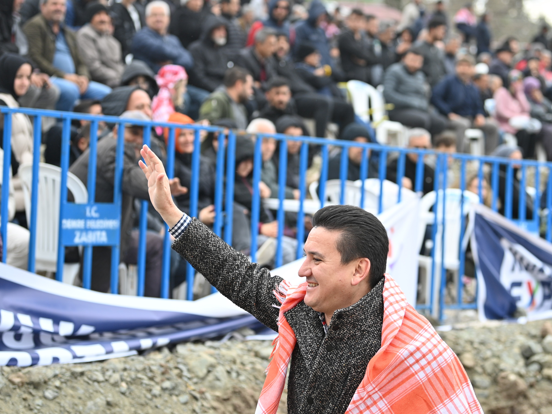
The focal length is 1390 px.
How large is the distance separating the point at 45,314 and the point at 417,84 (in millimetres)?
15009

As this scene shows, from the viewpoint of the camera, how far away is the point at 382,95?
23708mm

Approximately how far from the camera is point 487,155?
2332 cm

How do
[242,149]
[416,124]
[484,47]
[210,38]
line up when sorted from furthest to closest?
[484,47]
[416,124]
[210,38]
[242,149]

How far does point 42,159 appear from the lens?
12.2 m

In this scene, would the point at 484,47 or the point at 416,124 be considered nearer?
the point at 416,124

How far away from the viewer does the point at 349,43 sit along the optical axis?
76.5 ft

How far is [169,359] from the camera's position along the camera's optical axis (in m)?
9.09

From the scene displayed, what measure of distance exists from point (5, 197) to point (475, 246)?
543cm

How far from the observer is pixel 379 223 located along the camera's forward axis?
16.2 feet

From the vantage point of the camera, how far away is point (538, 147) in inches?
1048

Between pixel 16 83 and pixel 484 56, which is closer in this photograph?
pixel 16 83

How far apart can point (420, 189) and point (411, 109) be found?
33.8 ft

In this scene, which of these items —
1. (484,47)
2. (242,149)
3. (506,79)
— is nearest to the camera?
(242,149)

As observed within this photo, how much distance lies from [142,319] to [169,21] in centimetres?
1118

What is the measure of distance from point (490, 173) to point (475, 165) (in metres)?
3.05

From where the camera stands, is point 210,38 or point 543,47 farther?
point 543,47

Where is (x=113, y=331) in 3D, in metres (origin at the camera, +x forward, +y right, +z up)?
(8.79, -1.03, -0.79)

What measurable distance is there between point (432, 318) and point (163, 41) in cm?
617

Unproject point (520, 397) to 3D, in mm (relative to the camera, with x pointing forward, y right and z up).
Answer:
(10935, 1922, -1501)

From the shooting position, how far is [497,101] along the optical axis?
26.5 metres

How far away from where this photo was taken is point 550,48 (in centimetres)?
3808

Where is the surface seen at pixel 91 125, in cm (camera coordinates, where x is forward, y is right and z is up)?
(879, -117, 52)
